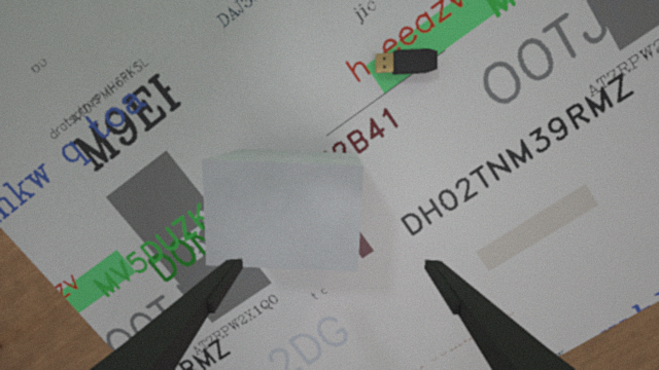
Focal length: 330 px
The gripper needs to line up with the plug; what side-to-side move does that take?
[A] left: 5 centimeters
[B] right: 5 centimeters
[B]

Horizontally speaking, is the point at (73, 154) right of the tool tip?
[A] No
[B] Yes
[A]

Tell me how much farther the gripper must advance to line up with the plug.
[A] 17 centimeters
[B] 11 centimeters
[B]

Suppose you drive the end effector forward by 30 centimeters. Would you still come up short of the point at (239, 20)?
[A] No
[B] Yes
[A]

